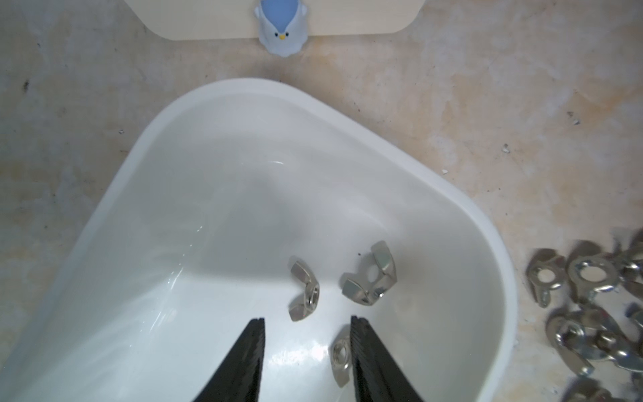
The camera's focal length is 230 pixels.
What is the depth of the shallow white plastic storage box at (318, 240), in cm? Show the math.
True size: about 16.2 cm
Edge pixels: (78, 240), (501, 240)
Apparent size = 501 - 78 = 423 px
Distance from the camera = focal length * true size / apparent size = 230 * 16.2 / 423 = 8.8 cm
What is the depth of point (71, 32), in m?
0.15
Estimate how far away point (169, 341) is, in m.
0.14
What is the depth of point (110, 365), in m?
0.13
